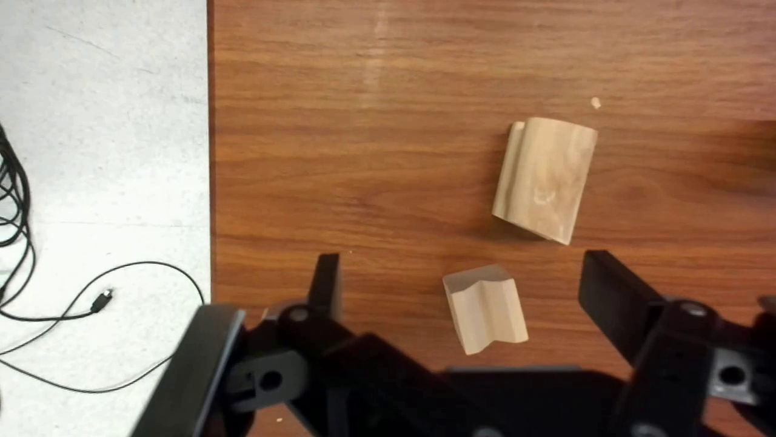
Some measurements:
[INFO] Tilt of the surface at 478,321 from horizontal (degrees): 21
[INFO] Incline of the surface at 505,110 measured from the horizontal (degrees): 0
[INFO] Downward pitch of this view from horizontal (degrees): 82
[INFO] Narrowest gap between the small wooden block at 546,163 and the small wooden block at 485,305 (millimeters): 22
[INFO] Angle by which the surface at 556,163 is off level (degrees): 6
